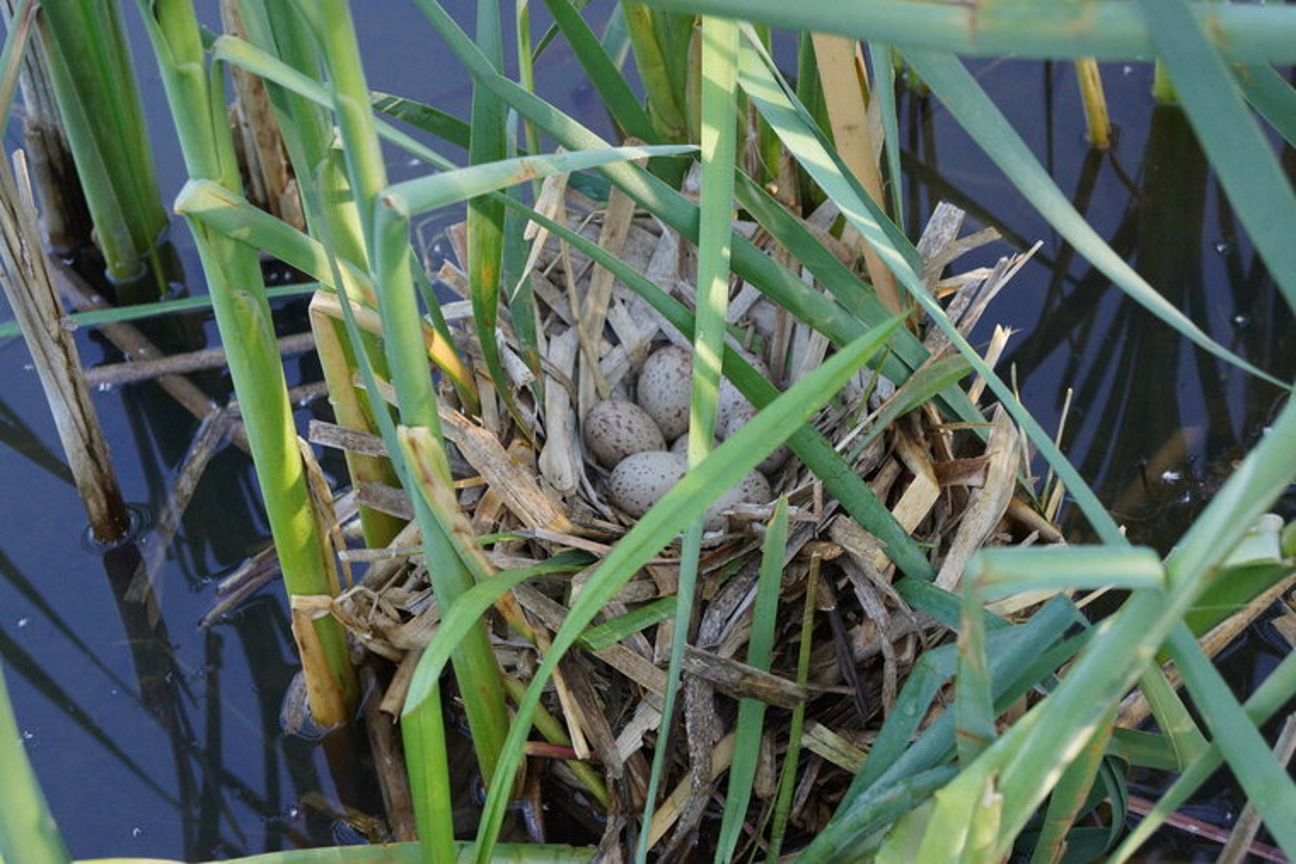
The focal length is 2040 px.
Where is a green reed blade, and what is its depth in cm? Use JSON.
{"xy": [896, 261], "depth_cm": 100.2}
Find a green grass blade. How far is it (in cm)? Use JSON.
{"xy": [664, 302], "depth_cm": 108.8}
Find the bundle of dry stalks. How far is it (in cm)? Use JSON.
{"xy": [584, 522], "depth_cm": 119.8}
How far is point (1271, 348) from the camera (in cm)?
146.4
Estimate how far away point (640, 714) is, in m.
1.151
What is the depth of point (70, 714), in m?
1.306
